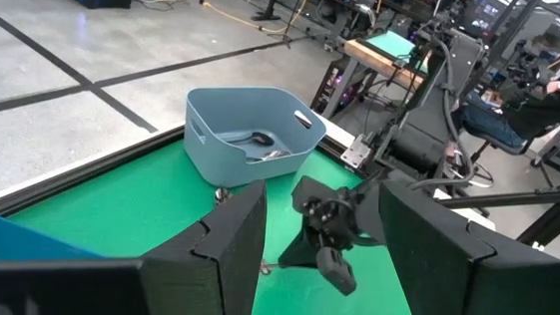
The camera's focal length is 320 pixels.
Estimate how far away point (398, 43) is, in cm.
249.1
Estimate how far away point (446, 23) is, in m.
0.522
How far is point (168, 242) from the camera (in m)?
0.065
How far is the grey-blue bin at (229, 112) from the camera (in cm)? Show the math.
True span ≈ 28.5 cm
Edges: (185, 138), (324, 135)
Span in the image = √((324 - 185)² + (138 - 135)²) = 139 px
Depth = focal length · true span / span in the image = 320 · 28.5 / 139 = 65.6 cm
